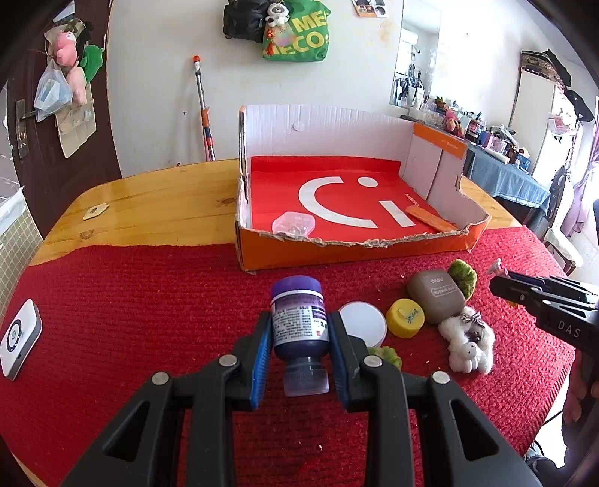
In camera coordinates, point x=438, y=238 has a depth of 7 inches.
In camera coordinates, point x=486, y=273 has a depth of 8 inches.
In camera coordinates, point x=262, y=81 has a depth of 37 inches.
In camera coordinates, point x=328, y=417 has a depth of 4 inches.
